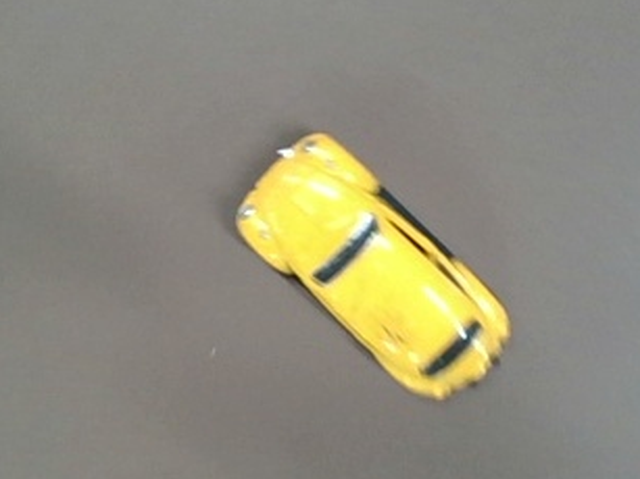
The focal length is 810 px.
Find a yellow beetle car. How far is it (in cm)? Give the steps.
Location: (317, 217)
Endpoints: (267, 170), (486, 369)
Size in the image = sqrt((486 - 267)^2 + (369 - 170)^2) = 296 px
Physical size: about 10.4 cm
Distance from the camera = focal length * physical size / size in the image = 810 * 10.4 / 296 = 28.5 cm
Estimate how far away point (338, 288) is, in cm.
26.9
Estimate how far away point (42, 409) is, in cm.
31.6
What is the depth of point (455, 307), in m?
0.268
